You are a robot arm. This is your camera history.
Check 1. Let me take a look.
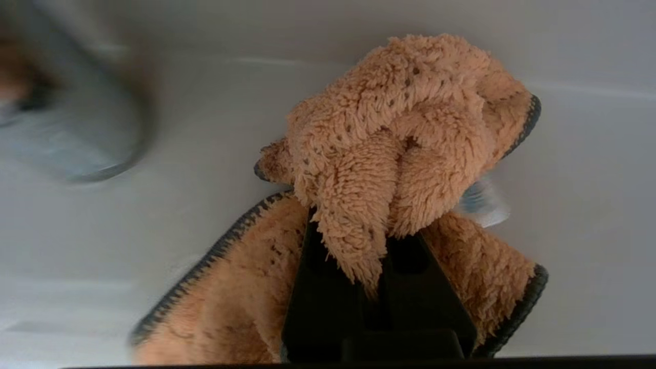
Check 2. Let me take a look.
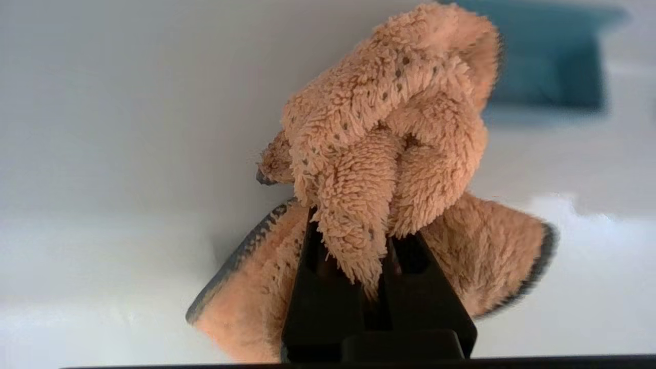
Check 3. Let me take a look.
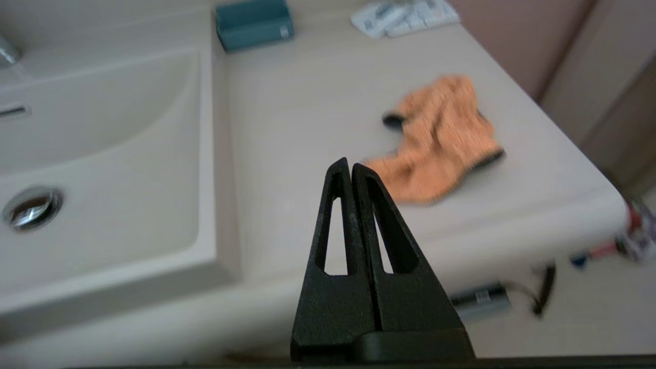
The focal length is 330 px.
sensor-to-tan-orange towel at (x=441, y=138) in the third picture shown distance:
34 cm.
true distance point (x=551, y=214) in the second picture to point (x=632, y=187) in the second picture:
6 cm.
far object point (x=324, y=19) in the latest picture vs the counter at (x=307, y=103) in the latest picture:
Point (x=324, y=19) in the latest picture.
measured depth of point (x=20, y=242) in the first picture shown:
14 cm.
